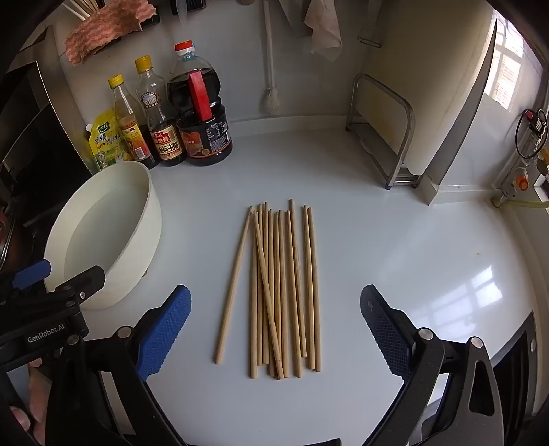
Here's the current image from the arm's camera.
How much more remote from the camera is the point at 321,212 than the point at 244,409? Around 14.6cm.
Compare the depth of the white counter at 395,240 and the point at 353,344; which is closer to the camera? The point at 353,344.
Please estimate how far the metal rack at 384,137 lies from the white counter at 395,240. Around 19.4cm.
